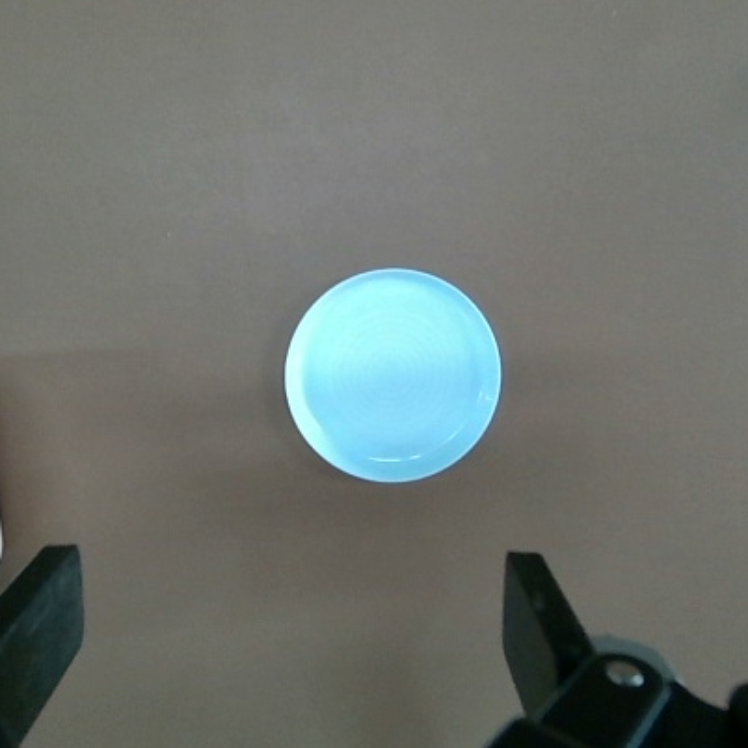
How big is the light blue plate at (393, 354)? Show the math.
Real span ≈ 18.3 cm
Opposite edges: (285, 375), (499, 375)
Span in pixels = 499 − 285 = 214 px
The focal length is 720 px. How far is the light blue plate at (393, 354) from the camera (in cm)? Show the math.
Depth = focal length × real span ÷ span in pixels = 720 × 18.3 ÷ 214 = 61.6 cm
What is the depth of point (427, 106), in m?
0.610
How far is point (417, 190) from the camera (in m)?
0.615
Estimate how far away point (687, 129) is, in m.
0.619
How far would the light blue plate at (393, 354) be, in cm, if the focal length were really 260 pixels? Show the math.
Depth = focal length × real span ÷ span in pixels = 260 × 18.3 ÷ 214 = 22.2 cm
